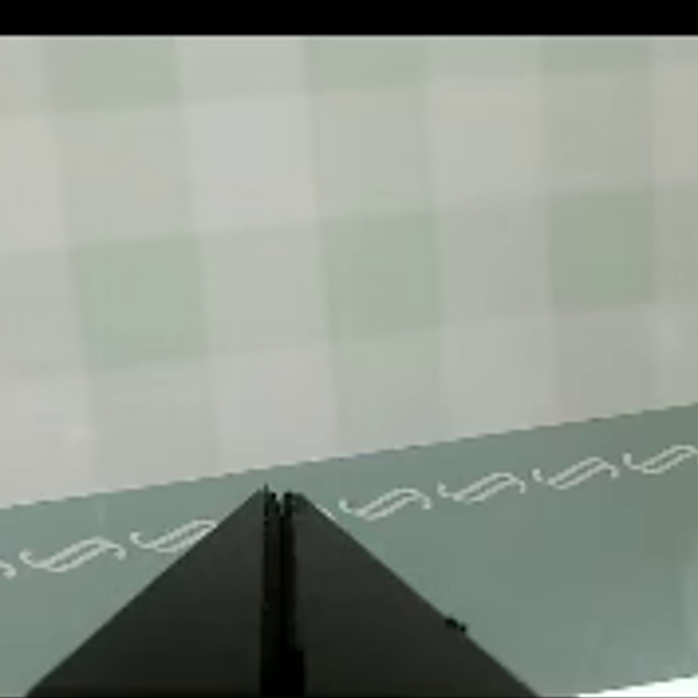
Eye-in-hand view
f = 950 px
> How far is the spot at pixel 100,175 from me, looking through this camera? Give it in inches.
11.2
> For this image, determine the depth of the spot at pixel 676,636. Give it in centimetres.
35.4
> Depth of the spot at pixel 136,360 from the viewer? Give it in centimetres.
29.5
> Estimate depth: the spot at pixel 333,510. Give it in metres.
0.316
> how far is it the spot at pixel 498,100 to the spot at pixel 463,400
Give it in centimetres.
9.9
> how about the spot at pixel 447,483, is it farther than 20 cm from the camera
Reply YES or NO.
YES
